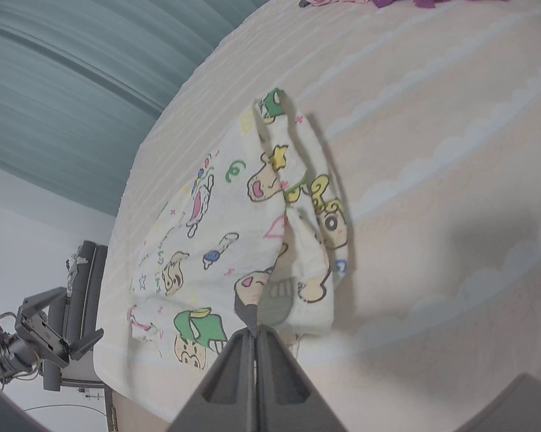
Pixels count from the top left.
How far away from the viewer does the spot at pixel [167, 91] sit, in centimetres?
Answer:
119.4 centimetres
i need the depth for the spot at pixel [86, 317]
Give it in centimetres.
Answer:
123.5 centimetres
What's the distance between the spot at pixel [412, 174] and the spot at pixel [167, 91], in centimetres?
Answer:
165.2 centimetres
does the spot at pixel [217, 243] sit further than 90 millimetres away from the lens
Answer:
yes
